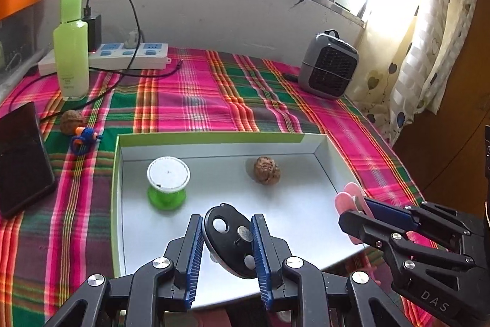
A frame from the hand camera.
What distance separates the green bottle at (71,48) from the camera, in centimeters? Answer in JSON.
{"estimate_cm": 19.1}
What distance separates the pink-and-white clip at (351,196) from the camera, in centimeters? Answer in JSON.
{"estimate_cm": 15.2}
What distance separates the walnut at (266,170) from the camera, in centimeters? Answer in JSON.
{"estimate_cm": 20.7}
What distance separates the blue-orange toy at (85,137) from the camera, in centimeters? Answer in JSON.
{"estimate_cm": 18.9}
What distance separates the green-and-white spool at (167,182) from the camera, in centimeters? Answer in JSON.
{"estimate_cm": 16.0}
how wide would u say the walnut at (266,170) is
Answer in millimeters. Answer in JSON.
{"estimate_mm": 27}
